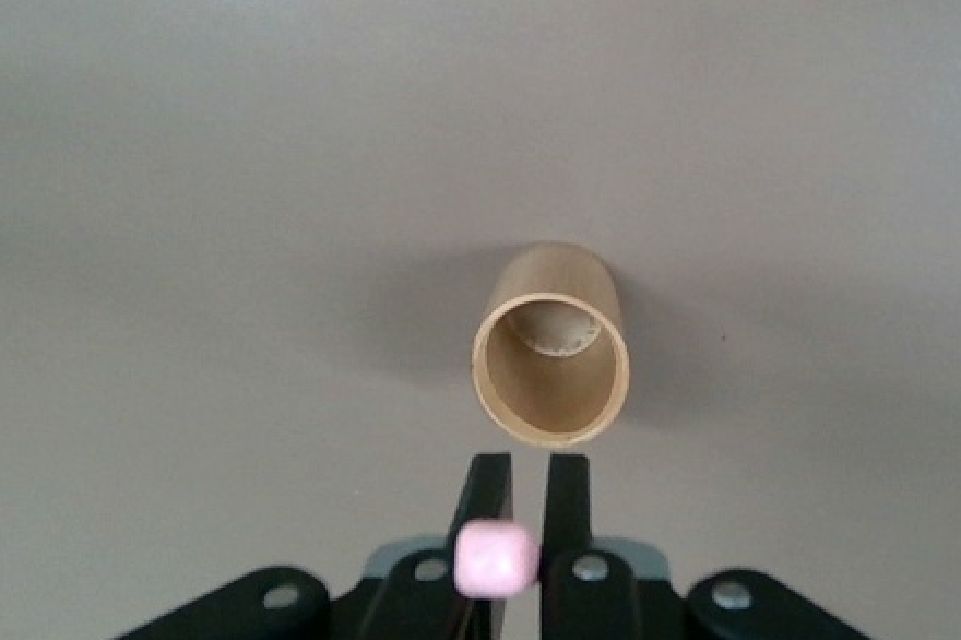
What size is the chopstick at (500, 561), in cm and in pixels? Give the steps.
Physical span: about 1.2 cm
Edge pixels: (453, 561), (538, 561)
Apparent span = 538 - 453 = 85 px
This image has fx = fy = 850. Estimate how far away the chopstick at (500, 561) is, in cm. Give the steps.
Depth = focal length * physical span / apparent span = 850 * 1.2 / 85 = 12.0 cm
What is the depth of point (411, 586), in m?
0.114
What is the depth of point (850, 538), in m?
0.569
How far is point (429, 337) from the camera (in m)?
0.542
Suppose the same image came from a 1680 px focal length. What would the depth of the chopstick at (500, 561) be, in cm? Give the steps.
Depth = focal length * physical span / apparent span = 1680 * 1.2 / 85 = 23.7 cm
